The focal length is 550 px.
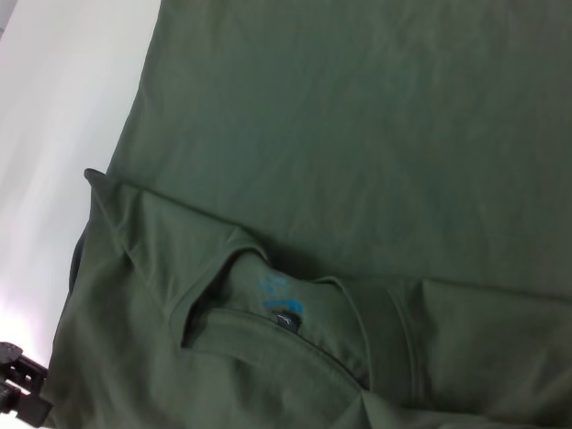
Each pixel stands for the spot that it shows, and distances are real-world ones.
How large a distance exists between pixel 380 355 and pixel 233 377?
11.4cm

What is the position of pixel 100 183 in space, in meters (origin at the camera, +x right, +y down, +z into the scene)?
(-0.168, -0.028, 0.509)

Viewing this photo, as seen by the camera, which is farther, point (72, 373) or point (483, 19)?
point (72, 373)

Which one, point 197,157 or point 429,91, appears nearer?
point 429,91

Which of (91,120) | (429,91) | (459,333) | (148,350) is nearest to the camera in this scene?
(459,333)

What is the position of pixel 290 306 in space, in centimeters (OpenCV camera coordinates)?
(0.3, 5.8, 34.9)

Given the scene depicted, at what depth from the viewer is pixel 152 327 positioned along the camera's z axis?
1.410 feet

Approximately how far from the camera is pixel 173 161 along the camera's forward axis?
0.466 m

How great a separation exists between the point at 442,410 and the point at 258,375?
0.389 ft

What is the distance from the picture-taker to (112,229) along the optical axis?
1.574ft

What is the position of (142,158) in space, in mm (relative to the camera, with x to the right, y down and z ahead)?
(-125, -49, 489)

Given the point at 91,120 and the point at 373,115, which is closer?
the point at 373,115

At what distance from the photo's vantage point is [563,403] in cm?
24.7

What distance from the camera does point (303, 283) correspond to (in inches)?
13.62

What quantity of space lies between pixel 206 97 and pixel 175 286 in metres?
0.160

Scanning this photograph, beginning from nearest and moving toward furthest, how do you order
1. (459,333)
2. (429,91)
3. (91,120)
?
(459,333) < (429,91) < (91,120)

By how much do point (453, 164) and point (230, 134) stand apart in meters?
0.187

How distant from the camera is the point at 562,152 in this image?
282 millimetres

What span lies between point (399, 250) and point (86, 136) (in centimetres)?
39.6

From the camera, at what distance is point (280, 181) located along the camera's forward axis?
39.3 cm

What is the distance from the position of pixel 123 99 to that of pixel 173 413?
0.320m

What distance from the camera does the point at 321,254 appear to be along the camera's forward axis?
35.1 centimetres

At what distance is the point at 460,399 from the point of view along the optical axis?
27.5 centimetres
